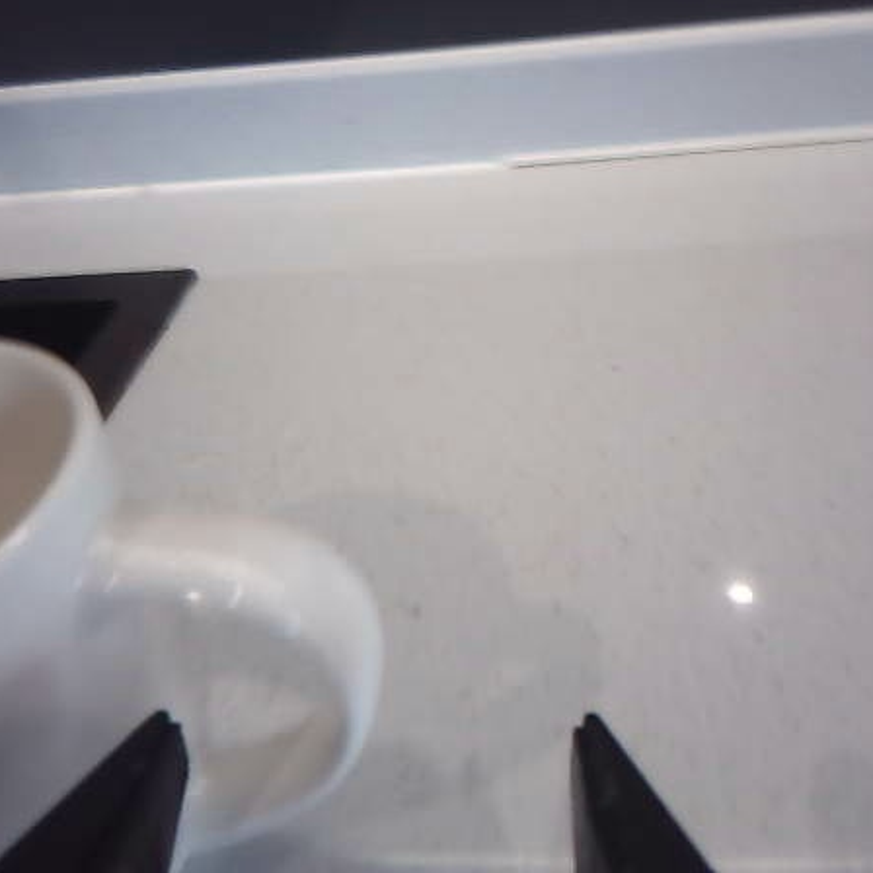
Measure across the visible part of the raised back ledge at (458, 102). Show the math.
Real span ≈ 5.6 cm
Edge pixels: (454, 50), (464, 166)
Span in the image = √((464 - 454)² + (166 - 50)²) = 116 px
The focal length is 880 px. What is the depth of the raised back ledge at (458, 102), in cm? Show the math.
Distance = focal length × real span / span in the image = 880 × 5.6 / 116 = 42.5 cm
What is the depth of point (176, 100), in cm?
45.1
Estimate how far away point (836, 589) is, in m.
0.214
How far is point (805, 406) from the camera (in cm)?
27.3
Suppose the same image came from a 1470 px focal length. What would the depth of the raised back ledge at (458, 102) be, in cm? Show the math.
Distance = focal length × real span / span in the image = 1470 × 5.6 / 116 = 71.0 cm
